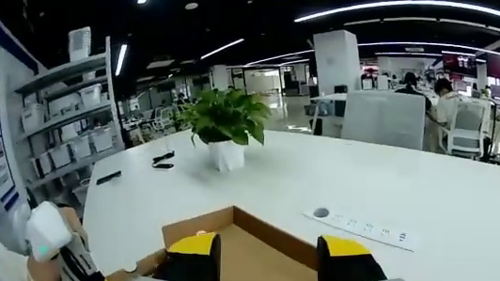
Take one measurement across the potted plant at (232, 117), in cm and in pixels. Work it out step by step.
Physical size ≈ 26.2 cm
Opposite edges: (205, 143), (256, 96)
Size in the image = √((256 − 205)² + (143 − 96)²) = 69 px
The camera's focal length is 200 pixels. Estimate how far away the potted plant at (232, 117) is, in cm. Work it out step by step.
Depth = focal length × physical size / size in the image = 200 × 26.2 / 69 = 75.9 cm
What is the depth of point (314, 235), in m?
0.392
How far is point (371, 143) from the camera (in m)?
0.864
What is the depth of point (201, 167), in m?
0.855
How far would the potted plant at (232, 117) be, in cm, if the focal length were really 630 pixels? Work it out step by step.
Depth = focal length × physical size / size in the image = 630 × 26.2 / 69 = 239.2 cm
